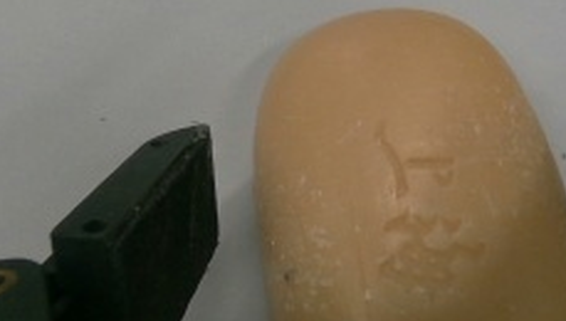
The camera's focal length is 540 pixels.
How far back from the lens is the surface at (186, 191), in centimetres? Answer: 8.6cm
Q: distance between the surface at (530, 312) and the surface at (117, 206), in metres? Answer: 0.064m
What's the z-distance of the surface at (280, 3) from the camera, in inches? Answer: 5.3in
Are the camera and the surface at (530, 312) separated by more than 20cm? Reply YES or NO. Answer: NO
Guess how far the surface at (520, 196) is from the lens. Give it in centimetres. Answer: 8.9cm
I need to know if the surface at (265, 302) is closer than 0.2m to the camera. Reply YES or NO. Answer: YES
